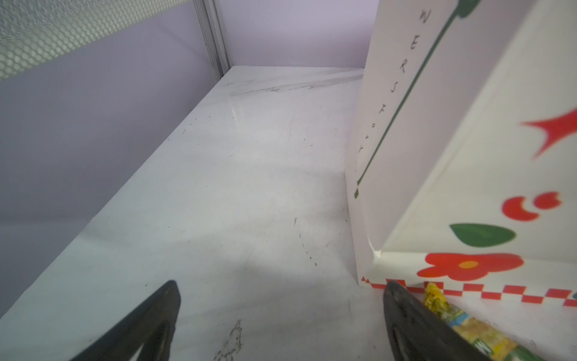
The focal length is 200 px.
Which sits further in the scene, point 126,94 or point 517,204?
point 126,94

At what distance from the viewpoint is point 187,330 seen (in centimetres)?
13.9

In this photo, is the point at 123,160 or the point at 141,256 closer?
the point at 141,256

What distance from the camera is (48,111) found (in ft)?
0.600

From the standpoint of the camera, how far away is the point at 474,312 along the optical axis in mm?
129

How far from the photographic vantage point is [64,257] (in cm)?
18.5

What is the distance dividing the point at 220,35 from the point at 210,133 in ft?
0.823

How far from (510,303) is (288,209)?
160 mm

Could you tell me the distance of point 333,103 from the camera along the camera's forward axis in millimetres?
298

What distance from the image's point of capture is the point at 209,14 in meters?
0.382

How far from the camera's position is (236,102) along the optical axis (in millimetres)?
329

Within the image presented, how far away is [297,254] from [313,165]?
0.096 metres

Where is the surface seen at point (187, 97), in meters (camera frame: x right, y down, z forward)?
(-0.159, -0.126, 0.339)

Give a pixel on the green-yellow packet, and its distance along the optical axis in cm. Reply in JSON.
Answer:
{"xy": [468, 331], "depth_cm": 11.2}

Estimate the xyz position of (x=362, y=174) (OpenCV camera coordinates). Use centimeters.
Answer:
(5.4, -0.2, 13.8)

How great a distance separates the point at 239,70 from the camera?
0.408 m

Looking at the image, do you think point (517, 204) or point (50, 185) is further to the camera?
point (50, 185)

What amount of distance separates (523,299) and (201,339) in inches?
8.17
